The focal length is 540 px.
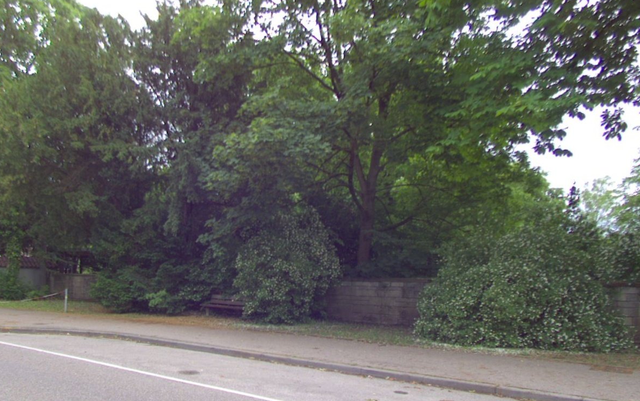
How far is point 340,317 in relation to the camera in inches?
632

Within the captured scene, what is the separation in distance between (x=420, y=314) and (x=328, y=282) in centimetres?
255

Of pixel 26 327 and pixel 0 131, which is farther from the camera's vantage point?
pixel 0 131

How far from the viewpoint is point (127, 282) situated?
16338 millimetres

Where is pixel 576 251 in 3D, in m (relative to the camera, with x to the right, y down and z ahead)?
(5.04, 1.03, 11.62)

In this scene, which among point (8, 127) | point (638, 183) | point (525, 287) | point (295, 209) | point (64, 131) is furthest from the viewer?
point (638, 183)

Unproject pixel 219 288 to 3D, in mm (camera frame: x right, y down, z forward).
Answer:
(-3152, 2659, 16551)

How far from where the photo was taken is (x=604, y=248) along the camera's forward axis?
1371cm

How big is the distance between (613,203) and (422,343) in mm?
50062

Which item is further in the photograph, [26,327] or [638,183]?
[638,183]

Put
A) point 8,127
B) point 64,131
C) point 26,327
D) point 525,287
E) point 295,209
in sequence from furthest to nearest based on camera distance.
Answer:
point 295,209, point 64,131, point 8,127, point 26,327, point 525,287

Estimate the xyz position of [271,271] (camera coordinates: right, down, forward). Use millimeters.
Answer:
(-1298, 1815, 14165)

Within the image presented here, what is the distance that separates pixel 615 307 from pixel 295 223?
25.0ft

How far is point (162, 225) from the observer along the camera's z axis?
17.3 metres

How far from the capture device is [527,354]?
34.0 feet

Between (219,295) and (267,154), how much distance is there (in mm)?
6599

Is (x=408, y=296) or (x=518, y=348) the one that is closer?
(x=518, y=348)

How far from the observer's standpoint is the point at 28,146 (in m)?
14.3

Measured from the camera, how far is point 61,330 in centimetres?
1209

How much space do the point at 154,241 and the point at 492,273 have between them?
10429mm

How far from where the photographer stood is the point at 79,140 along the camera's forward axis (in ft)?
51.1

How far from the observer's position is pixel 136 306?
17.6m

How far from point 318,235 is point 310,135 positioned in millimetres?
4906
